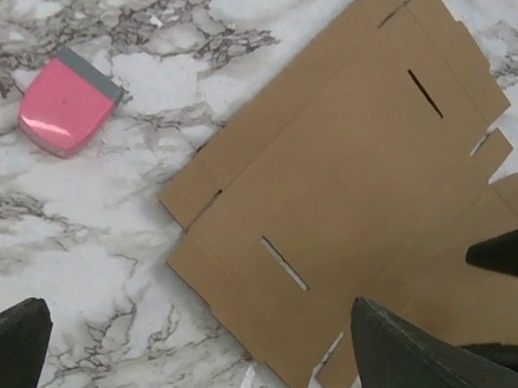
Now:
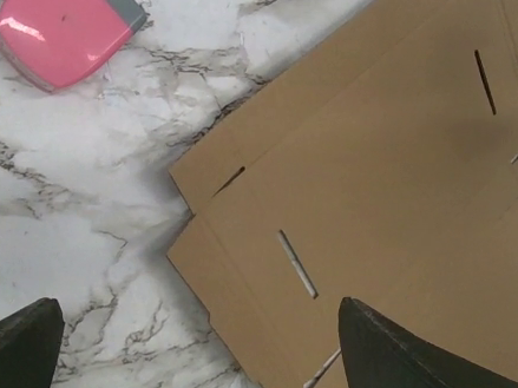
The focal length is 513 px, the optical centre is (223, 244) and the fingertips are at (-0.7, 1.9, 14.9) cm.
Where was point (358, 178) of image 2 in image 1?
[324, 186]
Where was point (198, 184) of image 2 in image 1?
[185, 207]
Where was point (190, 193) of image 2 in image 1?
[180, 215]
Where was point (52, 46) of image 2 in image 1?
[59, 123]
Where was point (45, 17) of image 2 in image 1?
[51, 104]
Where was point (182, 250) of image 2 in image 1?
[181, 260]
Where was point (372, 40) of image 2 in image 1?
[311, 78]
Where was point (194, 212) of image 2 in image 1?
[186, 230]
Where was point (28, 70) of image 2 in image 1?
[45, 143]
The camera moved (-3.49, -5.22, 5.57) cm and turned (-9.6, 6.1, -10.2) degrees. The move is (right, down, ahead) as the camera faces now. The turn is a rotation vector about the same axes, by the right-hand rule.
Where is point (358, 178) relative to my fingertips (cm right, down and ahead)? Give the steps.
In image 1: (324, 186)
Lens distortion: small
With the camera's turn undone = (324, 186) rotated by (9.6, -6.1, 10.2) degrees = (287, 113)
Disparity in x = 287 - 358 = -71 px
Pixels from centre = 287 - 223 = 64 px
Depth = (focal length * move right - pixels from centre * move ahead) / disparity = (513 * (-3.49) - 64 * 5.57) / (-71) = (-1790.37 - 356.48) / (-71) = -2146.85 / (-71) = 30.2 cm
Right of the camera = (x - centre x) * depth / focal length = (358 - 223) * 30.2 / 513 = 7.9 cm
Down from the camera = (y - centre y) * depth / focal length = (178 - 244) * 30.2 / 513 = -3.9 cm
Offset = (right, down, depth) - fingertips = (7.9, -3.9, 30.2) - (-0.7, 1.9, 14.9) = (8.6, -5.8, 15.3) cm
Would the fingertips close on that exact spot? no
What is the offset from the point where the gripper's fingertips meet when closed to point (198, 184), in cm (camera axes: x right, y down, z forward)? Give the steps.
In image 1: (185, 207)
Lens distortion: small
With the camera's turn undone = (185, 207) rotated by (9.6, -6.1, 10.2) degrees = (143, 107)
Disparity in y = 107 - 184 = -77 px
Pixels from centre = 107 - 244 = -137 px
Depth = (focal length * move down - pixels from centre * move ahead) / disparity = (513 * (-5.22) - (-137) * 5.57) / (-77) = (-2677.86 - (-763.09)) / (-77) = -1914.77 / (-77) = 24.9 cm
Right of the camera = (x - centre x) * depth / focal length = (198 - 223) * 24.9 / 513 = -1.2 cm
Down from the camera = (y - centre y) * depth / focal length = (184 - 244) * 24.9 / 513 = -2.9 cm
Offset = (right, down, depth) - fingertips = (-1.2, -2.9, 24.9) - (-0.7, 1.9, 14.9) = (-0.5, -4.8, 10.0) cm
Would the fingertips close on that exact spot? no
